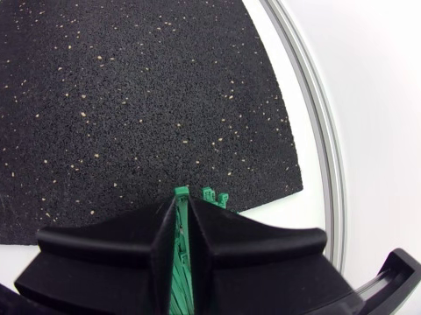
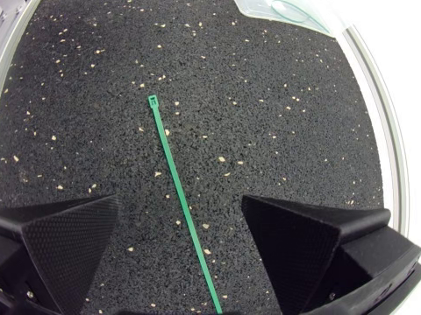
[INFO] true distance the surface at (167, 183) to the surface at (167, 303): 12.6 centimetres
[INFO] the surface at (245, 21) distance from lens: 24.5 centimetres
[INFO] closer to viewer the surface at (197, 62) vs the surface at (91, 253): The surface at (91, 253)
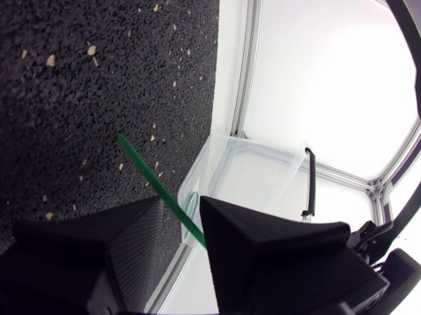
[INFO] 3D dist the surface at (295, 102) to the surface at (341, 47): 26.5 centimetres
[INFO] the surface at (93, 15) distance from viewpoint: 5.8 centimetres
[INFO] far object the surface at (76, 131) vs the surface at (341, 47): The surface at (341, 47)
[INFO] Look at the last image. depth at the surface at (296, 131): 72.2 centimetres
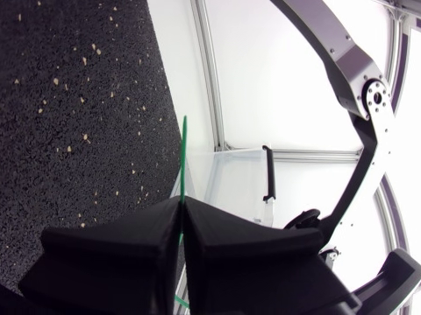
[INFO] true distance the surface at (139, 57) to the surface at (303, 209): 72.3 centimetres
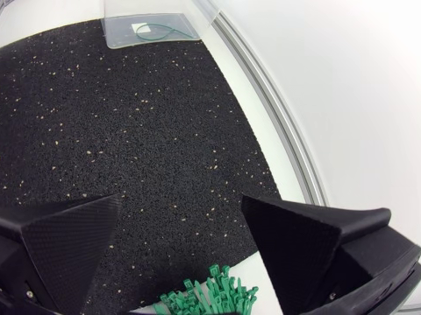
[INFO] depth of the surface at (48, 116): 24.4 centimetres
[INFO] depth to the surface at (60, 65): 27.5 centimetres
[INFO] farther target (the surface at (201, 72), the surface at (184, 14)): The surface at (201, 72)
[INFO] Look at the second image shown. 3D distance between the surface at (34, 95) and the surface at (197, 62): 20.5 centimetres
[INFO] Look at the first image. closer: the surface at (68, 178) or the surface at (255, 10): The surface at (68, 178)
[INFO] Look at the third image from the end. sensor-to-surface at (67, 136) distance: 7.1 centimetres
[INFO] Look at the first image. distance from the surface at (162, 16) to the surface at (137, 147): 23.4 centimetres
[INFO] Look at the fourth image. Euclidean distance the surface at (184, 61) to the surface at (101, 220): 40.9 centimetres
